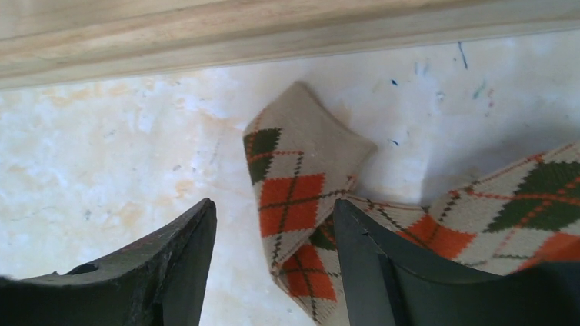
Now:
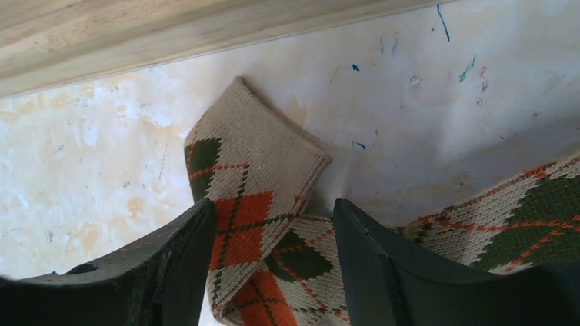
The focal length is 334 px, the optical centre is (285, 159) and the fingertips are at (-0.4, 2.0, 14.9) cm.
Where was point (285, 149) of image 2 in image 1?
[335, 141]
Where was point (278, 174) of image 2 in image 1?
[329, 160]
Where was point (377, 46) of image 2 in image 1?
[412, 68]
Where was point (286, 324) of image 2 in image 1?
[322, 291]
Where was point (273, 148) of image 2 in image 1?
[325, 140]
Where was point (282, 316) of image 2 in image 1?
[319, 284]
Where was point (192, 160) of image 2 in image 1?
[254, 145]
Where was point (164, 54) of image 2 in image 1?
[231, 58]
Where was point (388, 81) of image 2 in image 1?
[419, 95]
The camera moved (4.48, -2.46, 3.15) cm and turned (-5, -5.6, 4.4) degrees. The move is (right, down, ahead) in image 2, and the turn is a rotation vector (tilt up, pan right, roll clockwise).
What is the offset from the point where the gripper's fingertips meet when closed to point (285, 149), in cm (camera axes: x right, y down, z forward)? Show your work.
Same point in image 1: (335, 141)
Lens distortion: small
Corrected for the turn = (335, 141) rotated by (5, 5.6, -4.4) degrees = (367, 106)
Shift in x = 367 - 285 = 82 px
Pixels from centre = 367 - 285 = 82 px
Depth = (focal length * move right - pixels from centre * move ahead) / shift = (334 * 4.48 - 82 * 3.15) / 82 = (1496.32 - 258.3) / 82 = 1238.02 / 82 = 15.1 cm
Right of the camera = (x - centre x) * depth / focal length = (285 - 285) * 15.1 / 334 = 0.0 cm
Down from the camera = (y - centre y) * depth / focal length = (149 - 159) * 15.1 / 334 = -0.5 cm
From the fingertips = (right, down, depth) - fingertips = (0.0, -0.5, 15.1) - (-0.4, 2.0, 14.9) = (0.4, -2.5, 0.2) cm
Is that point where the fingertips would close? no
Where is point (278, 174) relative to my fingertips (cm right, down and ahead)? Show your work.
Same point in image 1: (329, 160)
Lens distortion: small
Corrected for the turn = (329, 160) rotated by (5, 5.6, -4.4) degrees = (362, 126)
Shift in x = 362 - 278 = 84 px
Pixels from centre = 362 - 285 = 77 px
Depth = (focal length * move right - pixels from centre * move ahead) / shift = (334 * 4.48 - 77 * 3.15) / 84 = (1496.32 - 242.55) / 84 = 1253.77 / 84 = 14.9 cm
Right of the camera = (x - centre x) * depth / focal length = (278 - 285) * 14.9 / 334 = -0.3 cm
Down from the camera = (y - centre y) * depth / focal length = (174 - 159) * 14.9 / 334 = 0.7 cm
From the fingertips = (right, down, depth) - fingertips = (-0.3, 0.7, 14.9) - (-0.4, 2.0, 14.9) = (0.1, -1.3, 0.0) cm
Is that point where the fingertips would close? maybe
